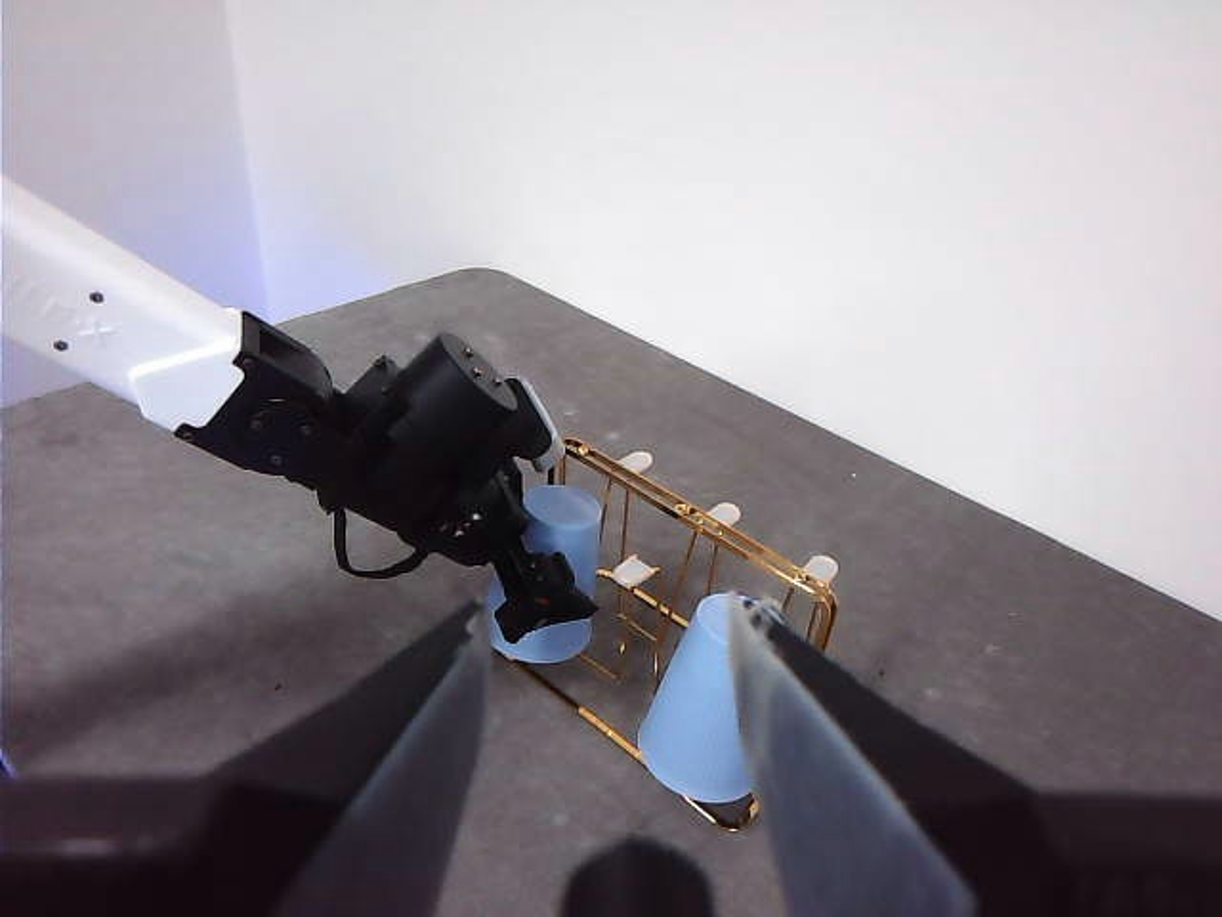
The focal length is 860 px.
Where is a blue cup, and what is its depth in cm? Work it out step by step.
Pixel: (690, 740)
Edge pixels: (687, 628), (695, 800)
Apparent size = sqrt((695 - 687)**2 + (800 - 628)**2) = 172 px
True size ~ 10.4 cm
Depth = focal length * true size / apparent size = 860 * 10.4 / 172 = 52.0 cm
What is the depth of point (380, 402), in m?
0.428
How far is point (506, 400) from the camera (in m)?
0.442
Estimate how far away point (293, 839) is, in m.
0.067
